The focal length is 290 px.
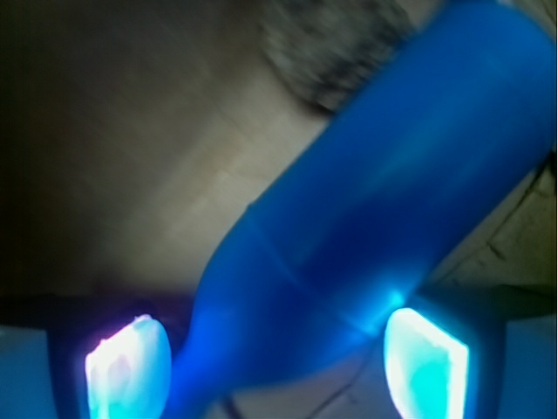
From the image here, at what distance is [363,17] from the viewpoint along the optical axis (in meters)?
0.060

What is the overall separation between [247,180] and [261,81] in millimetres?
27

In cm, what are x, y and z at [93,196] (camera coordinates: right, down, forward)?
(-4.9, -0.5, 8.0)

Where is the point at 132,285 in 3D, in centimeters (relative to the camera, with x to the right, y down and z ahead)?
(-3.7, 2.0, 8.0)

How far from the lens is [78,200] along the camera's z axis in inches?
3.16

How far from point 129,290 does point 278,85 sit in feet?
0.232

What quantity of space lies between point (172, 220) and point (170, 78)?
38 millimetres

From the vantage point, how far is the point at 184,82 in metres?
0.076

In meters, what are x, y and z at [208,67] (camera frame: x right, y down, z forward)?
(-0.015, -0.039, 0.076)

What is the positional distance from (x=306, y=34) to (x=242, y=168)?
0.117 ft

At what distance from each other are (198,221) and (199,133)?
24mm

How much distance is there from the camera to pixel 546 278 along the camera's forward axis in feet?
0.233

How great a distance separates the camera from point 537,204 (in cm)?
6.9

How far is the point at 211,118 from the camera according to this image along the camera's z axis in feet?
0.255

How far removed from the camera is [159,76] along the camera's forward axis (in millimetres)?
75

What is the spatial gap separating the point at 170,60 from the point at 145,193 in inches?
1.43

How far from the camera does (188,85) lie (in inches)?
3.00

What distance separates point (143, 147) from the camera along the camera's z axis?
0.079m
